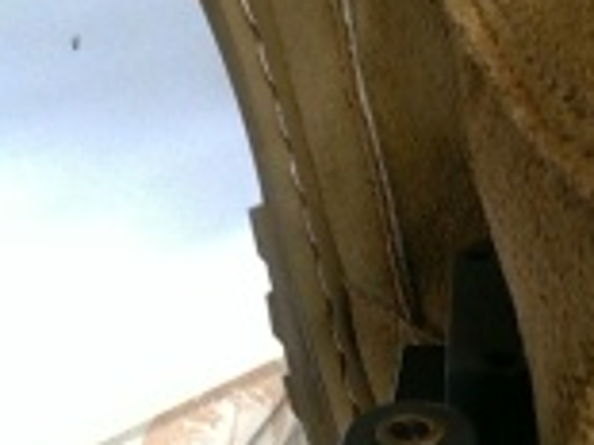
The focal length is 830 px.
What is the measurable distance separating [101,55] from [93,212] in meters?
0.055

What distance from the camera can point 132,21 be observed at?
0.318 metres

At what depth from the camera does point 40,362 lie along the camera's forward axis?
0.319 m

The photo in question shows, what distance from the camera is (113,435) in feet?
1.109

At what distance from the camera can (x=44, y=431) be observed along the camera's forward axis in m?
0.323

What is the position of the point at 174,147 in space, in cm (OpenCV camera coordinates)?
(-4.3, -2.7, 33.0)

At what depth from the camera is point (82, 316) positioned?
32.3 centimetres

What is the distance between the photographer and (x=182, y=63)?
0.328 m

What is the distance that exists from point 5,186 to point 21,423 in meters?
0.084

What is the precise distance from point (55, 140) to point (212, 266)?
73 mm

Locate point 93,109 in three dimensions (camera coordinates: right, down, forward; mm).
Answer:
(-68, -39, 316)

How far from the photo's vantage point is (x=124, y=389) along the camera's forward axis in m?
0.334

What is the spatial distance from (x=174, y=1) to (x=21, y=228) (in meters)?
0.096

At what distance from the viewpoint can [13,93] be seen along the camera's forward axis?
1.000 ft

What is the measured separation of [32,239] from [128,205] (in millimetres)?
34

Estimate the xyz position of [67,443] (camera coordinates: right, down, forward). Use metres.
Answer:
(-0.081, 0.081, 0.327)

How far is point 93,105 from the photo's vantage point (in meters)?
0.316
